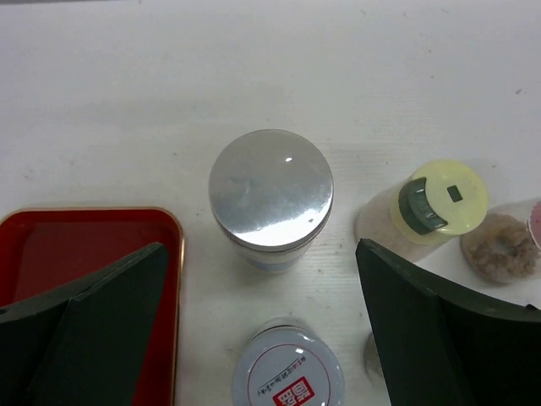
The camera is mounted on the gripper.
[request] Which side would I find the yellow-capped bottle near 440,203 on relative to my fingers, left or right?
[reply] right
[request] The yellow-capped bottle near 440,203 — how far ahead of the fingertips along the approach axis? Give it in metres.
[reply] 0.04
